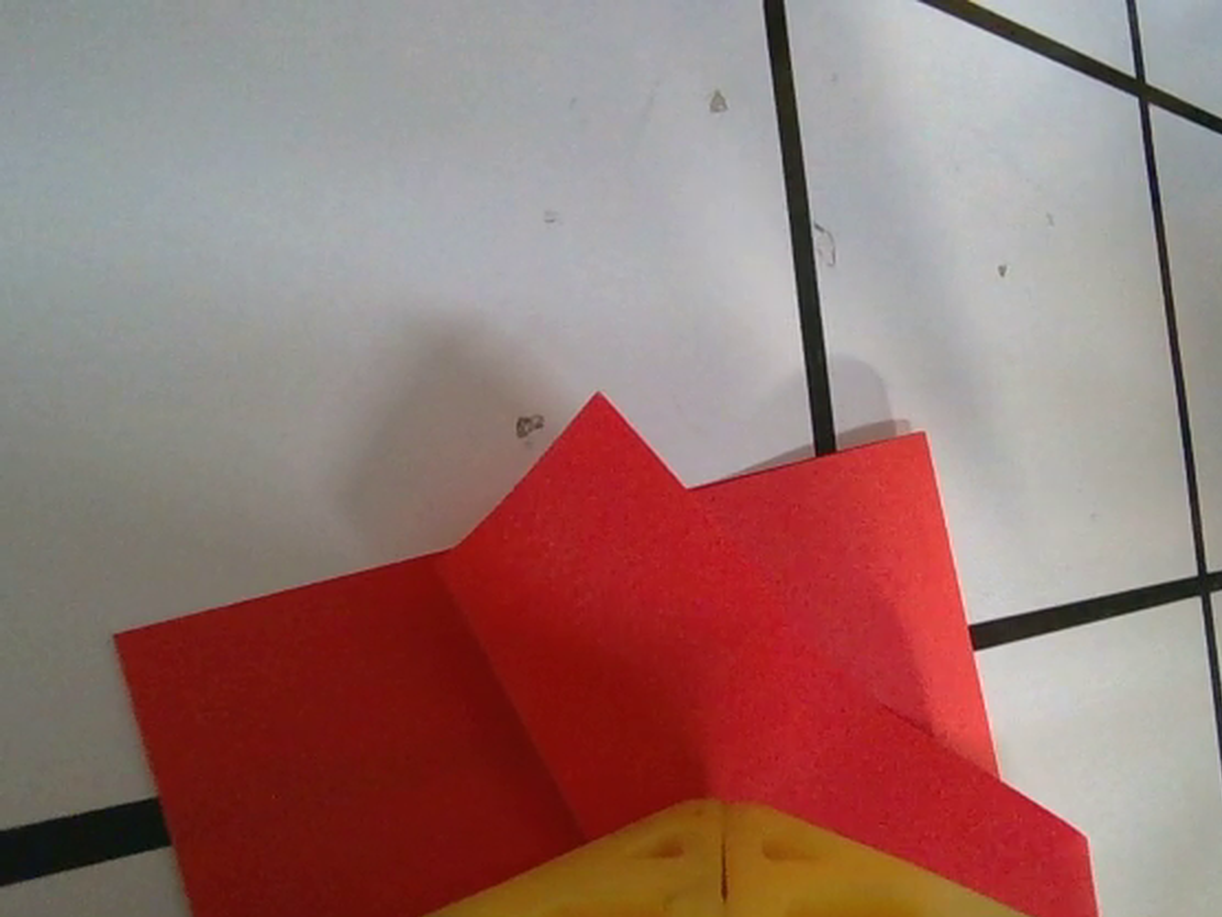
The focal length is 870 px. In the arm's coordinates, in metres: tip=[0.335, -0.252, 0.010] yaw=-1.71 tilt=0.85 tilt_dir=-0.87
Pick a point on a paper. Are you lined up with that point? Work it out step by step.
Paper: at (660, 638)
Going straight down, the gripper lands at: (693, 843)
Offset right in the picture ≈ -0.010 m
Offset up in the picture ≈ 0.022 m
Picture right, in the arm's axes = (cos(yaw), sin(yaw)) = (cos(-1.71), sin(-1.71)) = (-0.139, -0.990)
Picture up, in the arm's axes = (-sin(yaw), cos(yaw)) = (0.990, -0.139)
Move = offset right × picture right + offset up × picture up = -0.010 × (-0.139, -0.990) + 0.022 × (0.990, -0.139) = (0.023, 0.007) m
Target = tip + move = (0.335, -0.252) + (0.023, 0.007) = (0.358, -0.245) m
Distance to move = √(0.023² + 0.007²) = 0.024 m
Lined up (within 0.02 m)? 0.024 ≥ 0.02, so no
